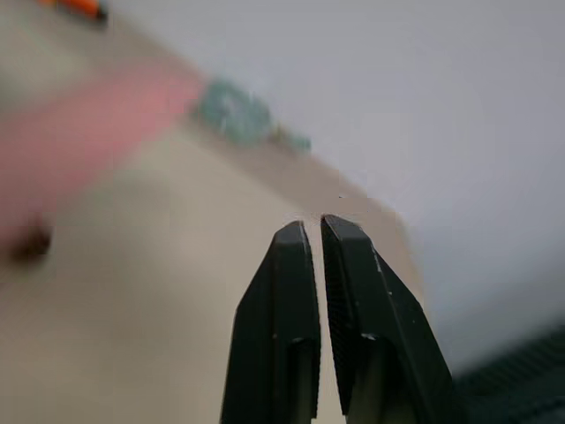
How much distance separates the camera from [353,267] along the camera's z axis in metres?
0.070

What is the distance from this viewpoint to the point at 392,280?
6.9 centimetres

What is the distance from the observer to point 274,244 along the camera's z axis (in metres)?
0.078

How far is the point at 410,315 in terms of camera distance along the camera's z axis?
0.209ft

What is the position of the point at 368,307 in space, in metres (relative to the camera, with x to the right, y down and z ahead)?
(0.016, 0.017, 0.063)

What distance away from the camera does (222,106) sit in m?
0.537

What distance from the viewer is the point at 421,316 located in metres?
0.065

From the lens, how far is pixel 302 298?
64 millimetres

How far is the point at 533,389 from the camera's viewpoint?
0.787 m

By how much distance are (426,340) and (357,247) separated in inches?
0.89

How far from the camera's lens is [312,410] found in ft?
0.214

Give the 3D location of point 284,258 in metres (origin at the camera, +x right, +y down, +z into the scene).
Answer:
(0.001, 0.010, 0.073)

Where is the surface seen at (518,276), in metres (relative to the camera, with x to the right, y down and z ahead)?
(0.569, 0.155, 0.815)

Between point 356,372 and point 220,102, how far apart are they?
53.1 cm

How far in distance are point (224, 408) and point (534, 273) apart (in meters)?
0.976
